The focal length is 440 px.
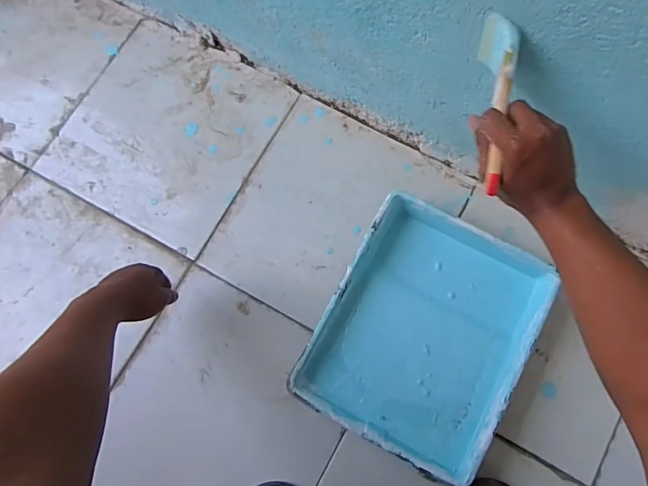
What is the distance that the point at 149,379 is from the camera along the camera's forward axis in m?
0.719

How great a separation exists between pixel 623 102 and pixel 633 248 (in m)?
0.330

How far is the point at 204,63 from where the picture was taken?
86.5 centimetres

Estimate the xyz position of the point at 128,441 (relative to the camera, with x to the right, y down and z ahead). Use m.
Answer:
(-0.293, 0.303, 0.695)

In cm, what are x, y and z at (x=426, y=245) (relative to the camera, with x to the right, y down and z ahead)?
(17.0, 0.5, 70.9)

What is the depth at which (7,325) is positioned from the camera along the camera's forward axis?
74.9 cm

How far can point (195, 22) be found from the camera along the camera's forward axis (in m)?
0.848

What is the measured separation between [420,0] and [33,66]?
0.782 m

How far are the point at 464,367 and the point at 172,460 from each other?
0.462 m

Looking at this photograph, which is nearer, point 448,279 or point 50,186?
point 448,279

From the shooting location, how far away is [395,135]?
0.780 metres

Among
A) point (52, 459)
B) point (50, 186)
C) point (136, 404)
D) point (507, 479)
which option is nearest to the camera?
point (52, 459)

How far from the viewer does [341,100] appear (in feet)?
2.599

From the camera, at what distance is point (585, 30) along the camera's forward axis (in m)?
0.407

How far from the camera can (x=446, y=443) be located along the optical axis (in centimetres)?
61.1

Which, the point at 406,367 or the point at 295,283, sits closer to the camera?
the point at 406,367

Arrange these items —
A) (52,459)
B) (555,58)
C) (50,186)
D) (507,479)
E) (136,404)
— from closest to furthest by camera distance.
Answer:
(52,459) → (555,58) → (507,479) → (136,404) → (50,186)

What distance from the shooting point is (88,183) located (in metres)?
0.817

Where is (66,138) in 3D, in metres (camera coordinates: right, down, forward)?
(-0.461, -0.187, 0.848)

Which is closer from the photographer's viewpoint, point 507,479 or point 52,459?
point 52,459

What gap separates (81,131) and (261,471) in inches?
26.39

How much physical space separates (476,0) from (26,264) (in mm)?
786

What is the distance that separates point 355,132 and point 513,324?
421 millimetres
